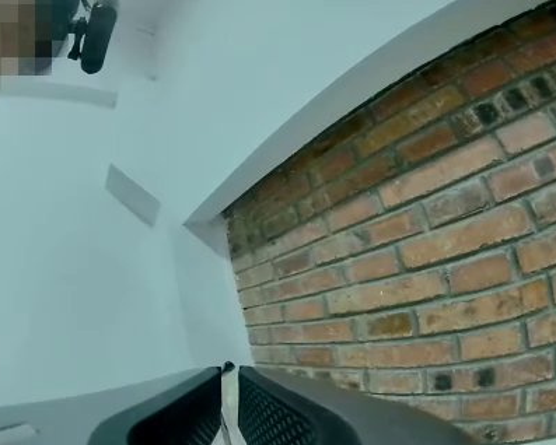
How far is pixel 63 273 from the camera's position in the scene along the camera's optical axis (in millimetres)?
387

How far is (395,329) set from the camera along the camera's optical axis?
0.355 m

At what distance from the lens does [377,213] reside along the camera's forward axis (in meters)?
0.417

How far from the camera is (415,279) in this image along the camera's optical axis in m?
0.353

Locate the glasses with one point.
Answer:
(224, 423)

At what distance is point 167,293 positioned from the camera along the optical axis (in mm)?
539

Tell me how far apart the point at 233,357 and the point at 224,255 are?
0.342 m

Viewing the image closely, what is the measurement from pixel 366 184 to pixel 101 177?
2.575 ft

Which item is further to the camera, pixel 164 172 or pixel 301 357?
pixel 164 172

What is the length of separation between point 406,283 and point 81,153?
3.346ft

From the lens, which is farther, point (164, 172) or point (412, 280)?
point (164, 172)

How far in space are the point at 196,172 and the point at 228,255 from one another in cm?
29.9

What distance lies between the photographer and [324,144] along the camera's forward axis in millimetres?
509

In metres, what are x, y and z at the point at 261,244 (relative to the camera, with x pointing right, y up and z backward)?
(-0.048, -0.063, -0.616)

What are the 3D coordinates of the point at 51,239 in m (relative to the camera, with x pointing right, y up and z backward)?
(-0.642, -0.016, -0.398)

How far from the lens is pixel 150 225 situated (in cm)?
60.2

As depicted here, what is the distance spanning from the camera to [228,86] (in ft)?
1.617

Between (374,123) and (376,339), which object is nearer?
(376,339)
